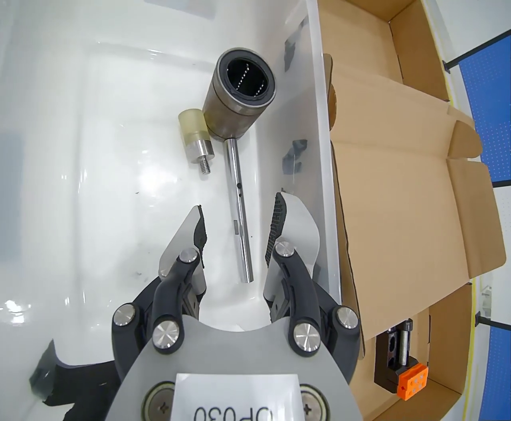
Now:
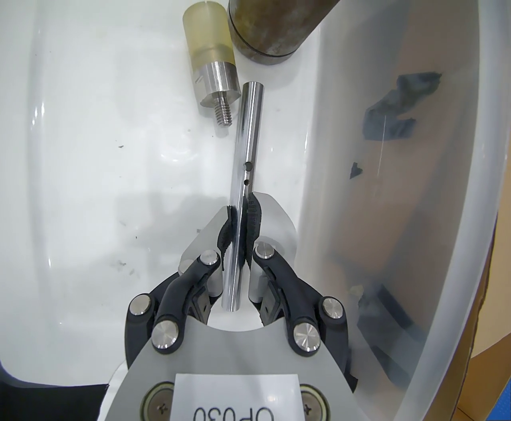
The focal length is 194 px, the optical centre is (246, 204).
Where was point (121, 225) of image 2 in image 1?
[139, 242]
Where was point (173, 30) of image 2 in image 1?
[171, 121]
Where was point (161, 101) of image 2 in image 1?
[165, 162]
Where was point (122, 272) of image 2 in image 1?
[139, 280]
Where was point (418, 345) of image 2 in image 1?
[322, 274]
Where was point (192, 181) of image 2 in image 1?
[186, 209]
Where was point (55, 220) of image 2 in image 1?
[92, 242]
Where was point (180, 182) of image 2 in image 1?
[178, 211]
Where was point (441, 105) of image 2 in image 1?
[308, 155]
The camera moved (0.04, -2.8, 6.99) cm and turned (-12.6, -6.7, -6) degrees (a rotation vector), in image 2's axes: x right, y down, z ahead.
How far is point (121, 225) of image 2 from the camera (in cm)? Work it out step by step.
Match in image 1: (139, 242)
Lens distortion: small
Without the rotation = (139, 242) rotated by (12.6, 6.7, 6) degrees = (167, 189)
Parallax in x = 167 - 121 = 46 px
Pixels from centre = 167 - 246 = -79 px
Depth = (focal length * move right - pixels from centre * move ahead) / parallax = (194 * 0.04 - (-79) * 6.99) / 46 = (7.76 - (-552.21)) / 46 = 559.97 / 46 = 12.2 cm
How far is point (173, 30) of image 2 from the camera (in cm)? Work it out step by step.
Match in image 1: (171, 121)
Lens distortion: too large to triangulate
Estimated depth ≈ 11.1 cm
